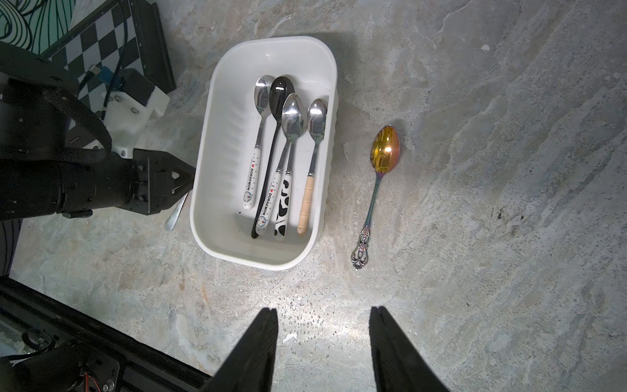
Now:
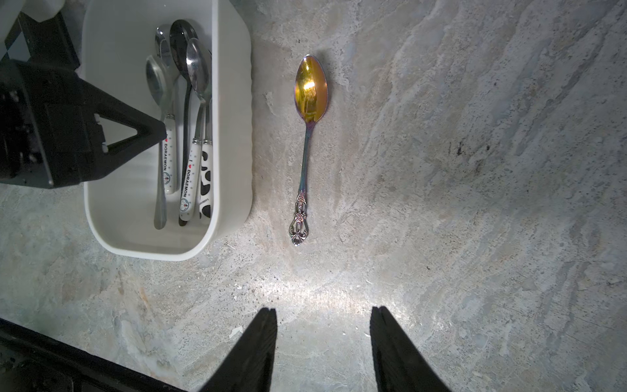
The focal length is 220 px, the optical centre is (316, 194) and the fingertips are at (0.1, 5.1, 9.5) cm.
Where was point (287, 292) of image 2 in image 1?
[343, 308]
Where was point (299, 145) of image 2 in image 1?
[368, 188]
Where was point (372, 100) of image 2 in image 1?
[433, 165]
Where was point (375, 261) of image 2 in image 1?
[423, 293]
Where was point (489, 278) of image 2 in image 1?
[516, 319]
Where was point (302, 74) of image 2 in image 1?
[383, 140]
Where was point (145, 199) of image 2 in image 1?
[224, 210]
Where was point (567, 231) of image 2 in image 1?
[579, 290]
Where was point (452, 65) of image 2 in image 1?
[498, 151]
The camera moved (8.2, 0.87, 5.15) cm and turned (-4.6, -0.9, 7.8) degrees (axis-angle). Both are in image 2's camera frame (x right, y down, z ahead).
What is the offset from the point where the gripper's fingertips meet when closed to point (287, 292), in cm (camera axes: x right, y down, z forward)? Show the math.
In image 1: (343, 308)
Lens distortion: small
Without the rotation = (343, 308) rotated by (4.6, 0.9, -7.8) degrees = (359, 282)
Parallax in x = 359 - 287 = 72 px
Pixels from centre = 359 - 316 = 43 px
Depth = (focal length × move right - pixels from centre × move ahead) / parallax = (220 × 8.2 - 43 × 5.15) / 72 = (1804 - 221.45) / 72 = 1582.55 / 72 = 22.0 cm
Right of the camera ≈ -2.8 cm
Down from the camera ≈ 9.1 cm
Offset = (right, down, depth) - fingertips = (-2.8, 9.1, 22.0) - (0.1, 5.1, 9.5) = (-2.9, 4.0, 12.5) cm
Between the fingers? no
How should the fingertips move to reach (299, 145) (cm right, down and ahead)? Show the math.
In image 1: (368, 188)
Lens distortion: small
Without the rotation = (368, 188) rotated by (4.6, 0.9, -7.8) degrees = (369, 163)
Parallax in x = 369 - 299 = 70 px
Pixels from centre = 369 - 316 = 53 px
Depth = (focal length × move right - pixels from centre × move ahead) / parallax = (220 × 8.2 - 53 × 5.15) / 70 = (1804 - 272.95) / 70 = 1531.05 / 70 = 21.9 cm
Right of the camera ≈ -1.6 cm
Down from the camera ≈ -4.5 cm
Offset = (right, down, depth) - fingertips = (-1.6, -4.5, 21.9) - (0.1, 5.1, 9.5) = (-1.7, -9.6, 12.4) cm
Between the fingers? no
